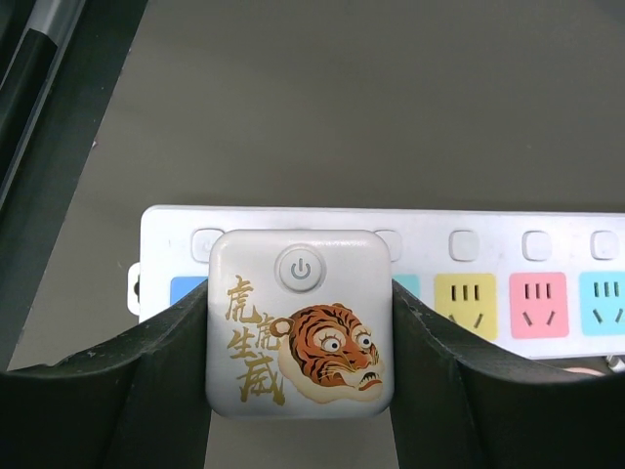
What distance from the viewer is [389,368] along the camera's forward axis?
0.114 metres

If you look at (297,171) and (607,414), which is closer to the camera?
(607,414)

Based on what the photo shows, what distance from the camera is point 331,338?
0.113 metres

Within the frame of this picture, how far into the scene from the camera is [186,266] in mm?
171

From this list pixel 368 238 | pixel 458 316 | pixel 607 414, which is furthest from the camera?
pixel 458 316

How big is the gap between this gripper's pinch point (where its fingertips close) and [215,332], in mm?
44

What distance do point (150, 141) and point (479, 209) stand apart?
7.57 inches

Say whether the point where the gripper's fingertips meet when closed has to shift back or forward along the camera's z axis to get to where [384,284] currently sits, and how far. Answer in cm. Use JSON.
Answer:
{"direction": "back", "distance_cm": 2.9}

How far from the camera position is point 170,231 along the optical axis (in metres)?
0.171

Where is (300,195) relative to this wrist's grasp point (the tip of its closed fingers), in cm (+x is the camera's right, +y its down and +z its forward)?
(-0.3, -4.3, 6.4)

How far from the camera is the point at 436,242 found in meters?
0.192

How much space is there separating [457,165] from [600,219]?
0.082 metres

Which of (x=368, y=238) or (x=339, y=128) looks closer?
(x=368, y=238)

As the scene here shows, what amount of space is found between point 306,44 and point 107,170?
0.131 metres

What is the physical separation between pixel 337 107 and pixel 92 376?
0.194m

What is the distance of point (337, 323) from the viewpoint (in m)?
0.115

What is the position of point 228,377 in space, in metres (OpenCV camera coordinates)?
(-0.024, 0.040, 0.110)

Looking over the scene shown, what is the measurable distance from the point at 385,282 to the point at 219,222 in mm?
87

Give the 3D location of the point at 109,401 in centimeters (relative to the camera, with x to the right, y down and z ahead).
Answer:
(-3.3, 2.7, 6.2)

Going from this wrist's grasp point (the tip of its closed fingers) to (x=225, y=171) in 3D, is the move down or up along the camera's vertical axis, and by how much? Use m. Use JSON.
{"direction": "up", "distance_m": 0.056}

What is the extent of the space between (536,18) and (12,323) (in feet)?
1.168

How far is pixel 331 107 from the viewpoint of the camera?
220 mm

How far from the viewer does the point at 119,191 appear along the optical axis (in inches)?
7.82

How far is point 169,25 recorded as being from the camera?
20.9cm

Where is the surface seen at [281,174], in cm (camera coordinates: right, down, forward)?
(-1.7, -3.5, 21.2)

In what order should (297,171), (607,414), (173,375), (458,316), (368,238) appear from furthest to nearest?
(297,171) > (458,316) > (368,238) > (173,375) > (607,414)

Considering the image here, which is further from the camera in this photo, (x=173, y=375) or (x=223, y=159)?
(x=223, y=159)
